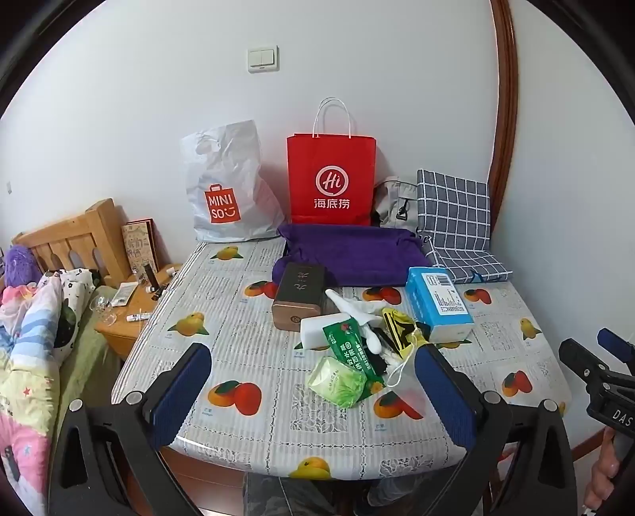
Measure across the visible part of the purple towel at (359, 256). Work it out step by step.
Physical size ≈ 34.2 cm
Endpoints: (286, 254), (426, 258)
Apparent size = √((426 − 286)² + (258 − 254)²) = 140 px
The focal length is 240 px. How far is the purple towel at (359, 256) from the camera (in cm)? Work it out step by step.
Distance from the camera = focal length × physical size / apparent size = 240 × 34.2 / 140 = 58.6 cm
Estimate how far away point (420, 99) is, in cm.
55.0
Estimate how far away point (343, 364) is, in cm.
32.6
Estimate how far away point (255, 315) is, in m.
0.452
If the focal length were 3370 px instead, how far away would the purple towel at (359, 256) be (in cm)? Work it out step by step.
Distance from the camera = focal length × physical size / apparent size = 3370 × 34.2 / 140 = 823.2 cm
